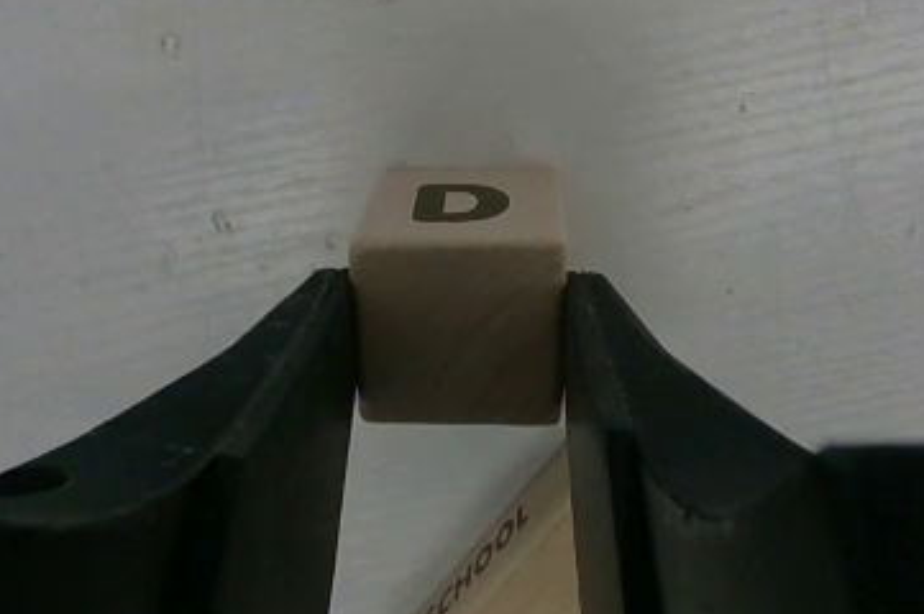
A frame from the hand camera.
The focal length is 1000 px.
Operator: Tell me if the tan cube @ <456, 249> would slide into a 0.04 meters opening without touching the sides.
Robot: Yes
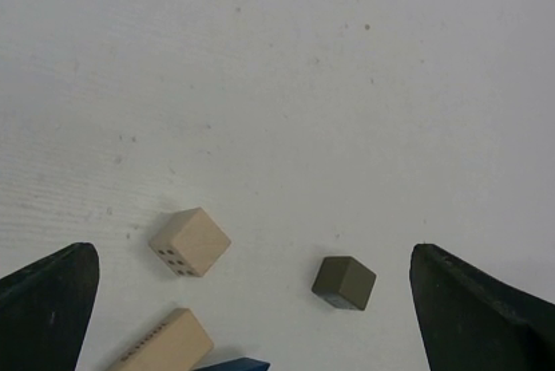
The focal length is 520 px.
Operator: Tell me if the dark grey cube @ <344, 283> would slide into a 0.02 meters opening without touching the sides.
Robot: No
